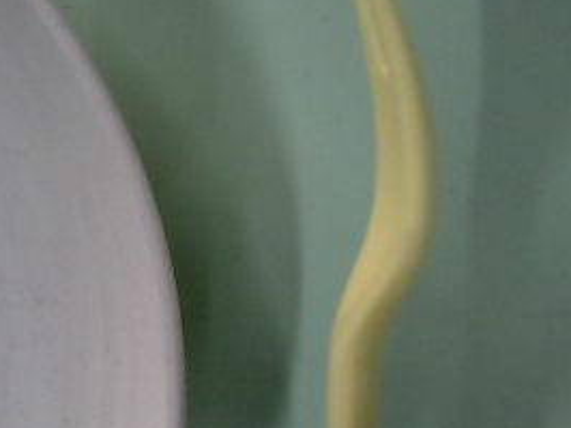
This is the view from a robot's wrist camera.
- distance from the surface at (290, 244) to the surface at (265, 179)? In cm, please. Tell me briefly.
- Approximately 1.2 cm.
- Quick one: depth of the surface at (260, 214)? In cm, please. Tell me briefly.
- Estimated at 17.2 cm.
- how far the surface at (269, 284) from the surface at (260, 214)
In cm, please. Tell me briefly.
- About 1.2 cm apart.
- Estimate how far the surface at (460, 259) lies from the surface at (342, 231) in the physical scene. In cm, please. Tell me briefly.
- About 2.0 cm, straight-line.
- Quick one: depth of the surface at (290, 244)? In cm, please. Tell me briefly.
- Maybe 17.2 cm.
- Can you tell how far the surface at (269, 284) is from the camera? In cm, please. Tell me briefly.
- 17.3 cm or so.
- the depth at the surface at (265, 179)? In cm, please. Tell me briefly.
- Somewhere near 17.1 cm.
